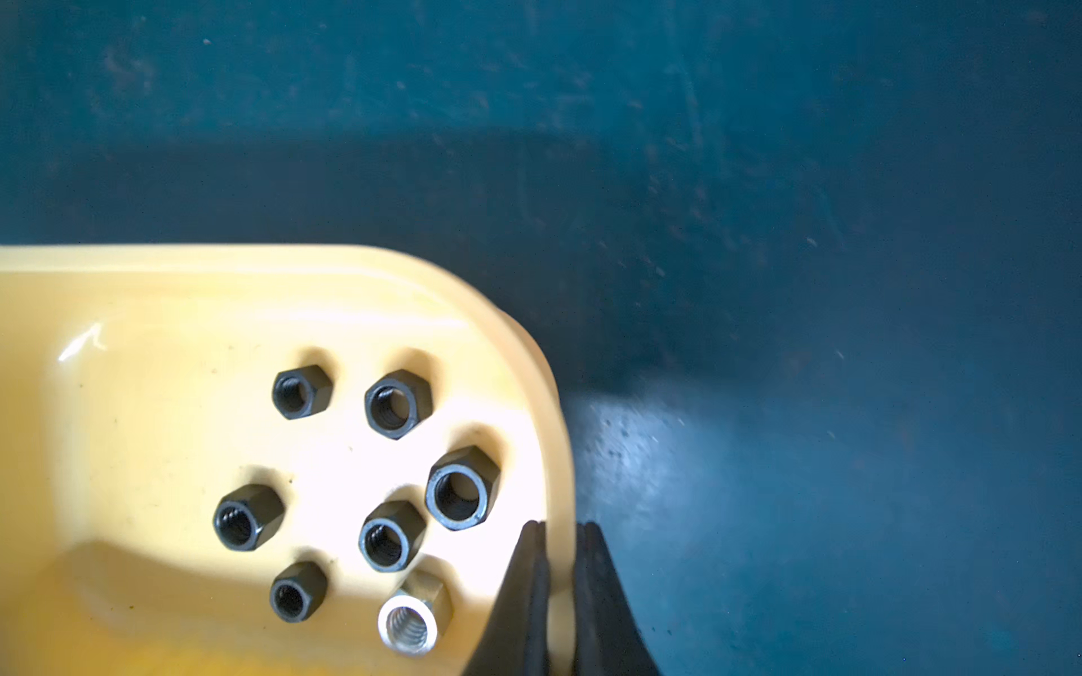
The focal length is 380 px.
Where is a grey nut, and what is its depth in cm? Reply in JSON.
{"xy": [249, 512], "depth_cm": 14.4}
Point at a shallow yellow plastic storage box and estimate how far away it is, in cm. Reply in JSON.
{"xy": [152, 339], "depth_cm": 15.1}
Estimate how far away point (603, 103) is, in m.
0.128
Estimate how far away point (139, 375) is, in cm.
15.5
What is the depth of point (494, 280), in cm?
14.3
